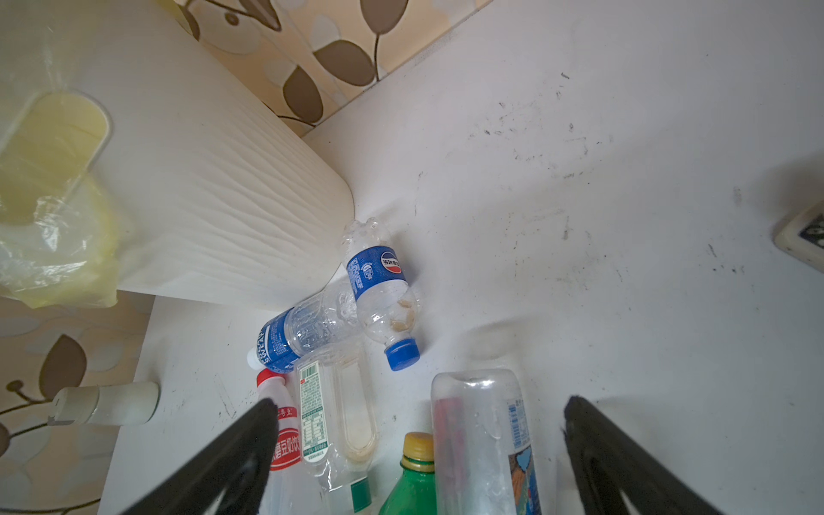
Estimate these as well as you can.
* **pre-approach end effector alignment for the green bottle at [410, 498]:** Left: 1 cm and down: 17 cm.
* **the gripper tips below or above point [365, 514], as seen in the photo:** Above.
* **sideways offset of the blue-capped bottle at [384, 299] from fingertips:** Left: 3 cm.
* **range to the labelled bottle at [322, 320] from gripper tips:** 23 cm.
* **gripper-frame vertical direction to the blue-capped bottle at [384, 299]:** Down.
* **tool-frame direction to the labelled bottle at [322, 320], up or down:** Down.
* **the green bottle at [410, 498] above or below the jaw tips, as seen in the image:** Below.
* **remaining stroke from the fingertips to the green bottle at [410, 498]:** 6 cm.
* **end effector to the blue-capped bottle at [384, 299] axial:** 17 cm.
